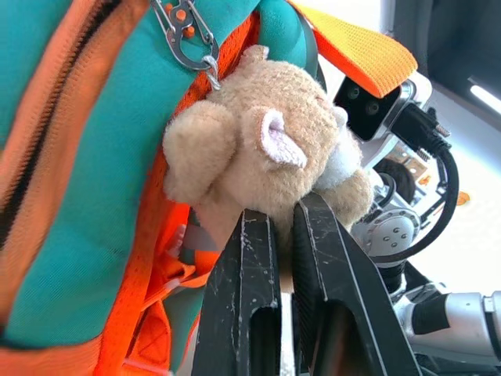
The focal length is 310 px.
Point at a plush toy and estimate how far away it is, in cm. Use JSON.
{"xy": [266, 150], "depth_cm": 8.6}
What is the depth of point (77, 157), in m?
0.087
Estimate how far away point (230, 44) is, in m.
0.104
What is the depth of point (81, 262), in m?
0.093
